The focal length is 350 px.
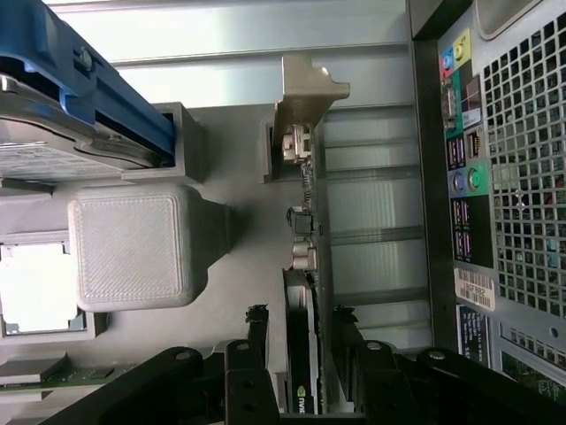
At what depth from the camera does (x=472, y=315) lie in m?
0.210

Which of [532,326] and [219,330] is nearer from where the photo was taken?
[532,326]

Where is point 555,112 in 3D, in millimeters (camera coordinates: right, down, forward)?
(102, -39, 128)

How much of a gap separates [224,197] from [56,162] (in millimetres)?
94

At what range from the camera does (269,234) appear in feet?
0.717

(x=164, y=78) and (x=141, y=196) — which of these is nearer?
(x=141, y=196)

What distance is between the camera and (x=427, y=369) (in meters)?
0.095

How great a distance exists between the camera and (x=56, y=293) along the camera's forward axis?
199 mm

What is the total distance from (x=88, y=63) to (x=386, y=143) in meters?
0.176

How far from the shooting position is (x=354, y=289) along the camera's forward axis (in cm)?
22.5

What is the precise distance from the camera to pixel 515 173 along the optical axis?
0.153 meters

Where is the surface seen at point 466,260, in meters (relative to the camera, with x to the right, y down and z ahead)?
(0.104, 0.025, 0.195)

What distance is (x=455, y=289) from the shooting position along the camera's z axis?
210 millimetres

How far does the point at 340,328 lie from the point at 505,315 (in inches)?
3.62

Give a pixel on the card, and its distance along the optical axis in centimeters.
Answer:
(301, 345), 14.3 centimeters

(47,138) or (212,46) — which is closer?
(47,138)

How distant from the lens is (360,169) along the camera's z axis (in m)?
0.224

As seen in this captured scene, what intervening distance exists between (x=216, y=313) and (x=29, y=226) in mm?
127
